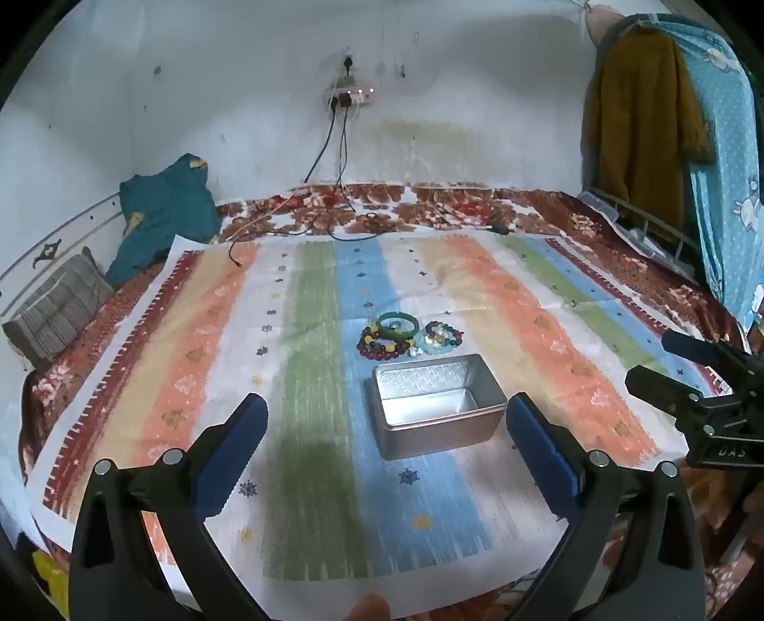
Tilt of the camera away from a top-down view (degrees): 55 degrees
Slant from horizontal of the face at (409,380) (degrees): 83 degrees
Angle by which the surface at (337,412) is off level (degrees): 0 degrees
